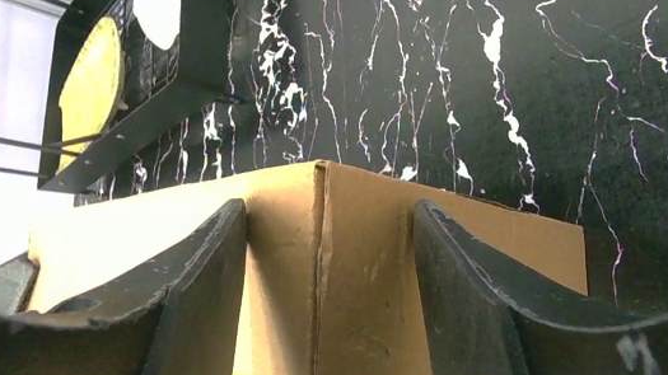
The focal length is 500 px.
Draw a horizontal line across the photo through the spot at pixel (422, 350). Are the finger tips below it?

No

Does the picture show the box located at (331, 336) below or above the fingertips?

Below

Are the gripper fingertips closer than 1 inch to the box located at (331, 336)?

No

